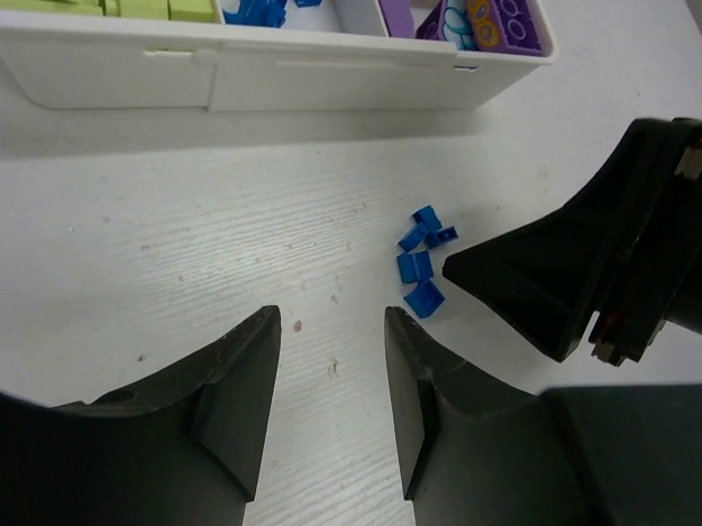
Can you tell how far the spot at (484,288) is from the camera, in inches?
Around 8.8 inches.

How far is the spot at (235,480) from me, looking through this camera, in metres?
The depth is 0.091 metres.

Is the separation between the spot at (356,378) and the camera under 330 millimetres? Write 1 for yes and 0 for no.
1

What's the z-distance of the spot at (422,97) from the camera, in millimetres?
Looks like 263 millimetres.

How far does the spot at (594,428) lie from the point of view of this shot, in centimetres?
3.2 centimetres from the camera.

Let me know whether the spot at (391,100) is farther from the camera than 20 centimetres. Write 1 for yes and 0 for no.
1

